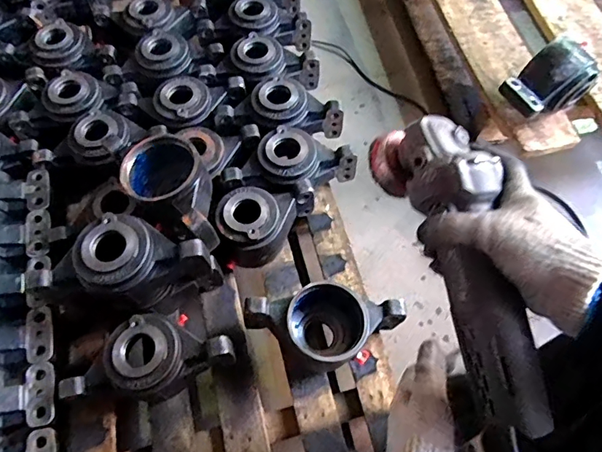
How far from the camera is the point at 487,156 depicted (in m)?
0.395

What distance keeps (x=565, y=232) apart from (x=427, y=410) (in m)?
0.188

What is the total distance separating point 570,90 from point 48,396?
37.29 inches

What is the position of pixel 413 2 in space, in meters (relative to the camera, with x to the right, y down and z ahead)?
(0.274, -0.543, 1.116)

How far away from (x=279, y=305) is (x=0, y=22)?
0.799 metres

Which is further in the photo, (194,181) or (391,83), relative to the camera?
(391,83)

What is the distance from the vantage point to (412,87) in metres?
1.059

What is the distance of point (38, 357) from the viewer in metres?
0.644

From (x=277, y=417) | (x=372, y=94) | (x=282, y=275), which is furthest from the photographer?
(x=372, y=94)

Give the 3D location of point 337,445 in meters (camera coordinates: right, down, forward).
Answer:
(0.051, 0.310, 0.648)

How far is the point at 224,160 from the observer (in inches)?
30.39

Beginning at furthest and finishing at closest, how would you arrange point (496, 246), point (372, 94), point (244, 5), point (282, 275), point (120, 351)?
point (372, 94) → point (244, 5) → point (282, 275) → point (120, 351) → point (496, 246)

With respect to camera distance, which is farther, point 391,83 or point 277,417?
point 391,83

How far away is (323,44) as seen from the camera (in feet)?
3.570

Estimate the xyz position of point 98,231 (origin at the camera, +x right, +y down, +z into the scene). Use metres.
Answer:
(-0.262, 0.007, 0.594)

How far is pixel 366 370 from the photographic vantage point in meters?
0.685

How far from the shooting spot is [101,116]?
30.59 inches

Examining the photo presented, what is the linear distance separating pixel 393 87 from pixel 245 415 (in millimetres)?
774

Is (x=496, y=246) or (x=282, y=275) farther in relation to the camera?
(x=282, y=275)

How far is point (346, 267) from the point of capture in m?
0.766

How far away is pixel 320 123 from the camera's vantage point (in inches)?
32.87

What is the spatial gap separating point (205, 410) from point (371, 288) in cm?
36.1

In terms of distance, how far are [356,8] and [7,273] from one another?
97.5 centimetres
